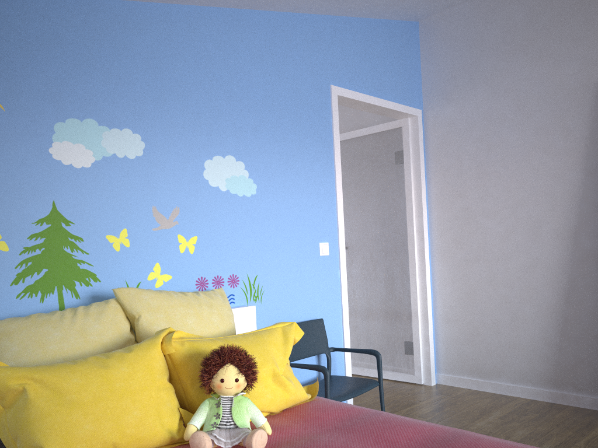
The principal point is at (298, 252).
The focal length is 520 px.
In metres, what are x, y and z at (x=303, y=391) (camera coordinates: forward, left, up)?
(2.04, -0.02, -0.55)

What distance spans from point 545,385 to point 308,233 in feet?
6.23

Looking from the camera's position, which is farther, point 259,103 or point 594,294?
point 594,294

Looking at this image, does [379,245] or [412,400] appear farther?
[379,245]

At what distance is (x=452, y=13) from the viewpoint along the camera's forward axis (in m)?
3.82

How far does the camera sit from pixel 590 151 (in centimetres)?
319

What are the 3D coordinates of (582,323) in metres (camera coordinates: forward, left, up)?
(3.26, -1.79, -0.45)

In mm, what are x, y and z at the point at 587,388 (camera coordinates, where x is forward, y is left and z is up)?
(3252, -1816, -858)

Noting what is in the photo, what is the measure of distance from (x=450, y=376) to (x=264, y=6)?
9.44 ft

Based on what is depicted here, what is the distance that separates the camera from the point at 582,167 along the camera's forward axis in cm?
323

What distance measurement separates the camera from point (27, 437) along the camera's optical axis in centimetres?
143

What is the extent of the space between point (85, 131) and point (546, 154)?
2.79 m

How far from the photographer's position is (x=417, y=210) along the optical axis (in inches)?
157

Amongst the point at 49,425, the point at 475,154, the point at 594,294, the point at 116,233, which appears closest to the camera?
the point at 49,425

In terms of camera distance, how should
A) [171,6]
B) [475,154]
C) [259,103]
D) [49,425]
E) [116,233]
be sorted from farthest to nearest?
1. [475,154]
2. [259,103]
3. [171,6]
4. [116,233]
5. [49,425]

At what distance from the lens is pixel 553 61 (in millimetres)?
3326

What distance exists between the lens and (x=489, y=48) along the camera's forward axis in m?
3.63

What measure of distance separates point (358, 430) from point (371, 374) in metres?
2.63

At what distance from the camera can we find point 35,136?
2.06 metres

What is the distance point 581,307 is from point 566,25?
1.78 metres

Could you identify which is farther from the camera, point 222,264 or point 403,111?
point 403,111

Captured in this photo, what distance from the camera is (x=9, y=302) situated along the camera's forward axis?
6.48 feet

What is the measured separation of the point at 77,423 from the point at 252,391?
1.95ft
